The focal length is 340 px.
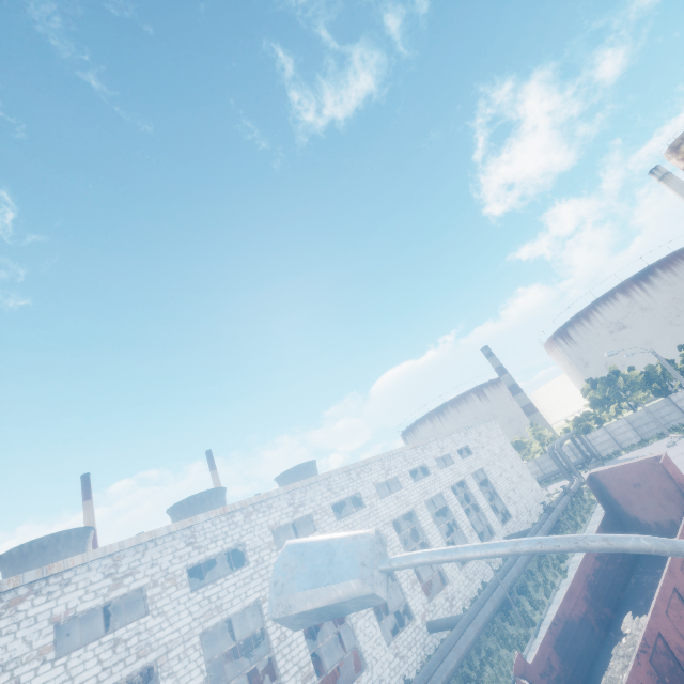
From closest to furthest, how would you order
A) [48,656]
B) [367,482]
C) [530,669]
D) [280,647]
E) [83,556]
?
[530,669]
[48,656]
[83,556]
[280,647]
[367,482]

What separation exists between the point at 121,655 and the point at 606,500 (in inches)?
714

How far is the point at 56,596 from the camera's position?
12.3m

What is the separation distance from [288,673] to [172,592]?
6.29 metres

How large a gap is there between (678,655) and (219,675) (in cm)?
3303

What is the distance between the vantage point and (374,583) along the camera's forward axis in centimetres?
200

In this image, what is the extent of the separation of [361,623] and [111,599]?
40.5 ft

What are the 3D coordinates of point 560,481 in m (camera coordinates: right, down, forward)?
(32.15, 20.52, 50.31)

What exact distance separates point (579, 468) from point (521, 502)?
2310 centimetres

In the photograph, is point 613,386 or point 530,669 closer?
point 530,669

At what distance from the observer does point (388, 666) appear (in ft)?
58.4

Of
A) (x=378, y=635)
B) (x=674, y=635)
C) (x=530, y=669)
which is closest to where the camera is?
(x=674, y=635)

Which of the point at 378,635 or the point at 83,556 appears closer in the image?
the point at 83,556

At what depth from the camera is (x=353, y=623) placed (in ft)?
59.2

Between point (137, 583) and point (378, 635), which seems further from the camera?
point (378, 635)

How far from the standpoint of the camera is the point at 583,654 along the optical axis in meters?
9.62

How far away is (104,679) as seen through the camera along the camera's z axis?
1180 cm

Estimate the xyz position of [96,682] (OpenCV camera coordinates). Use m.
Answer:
(-8.36, 11.60, 11.66)

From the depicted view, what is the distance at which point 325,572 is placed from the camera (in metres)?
2.16

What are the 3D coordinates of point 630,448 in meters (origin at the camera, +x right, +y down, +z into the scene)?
(38.69, 14.28, 45.94)

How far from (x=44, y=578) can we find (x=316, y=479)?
13212 millimetres

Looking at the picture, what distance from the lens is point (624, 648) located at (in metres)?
9.18

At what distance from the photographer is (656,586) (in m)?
9.81
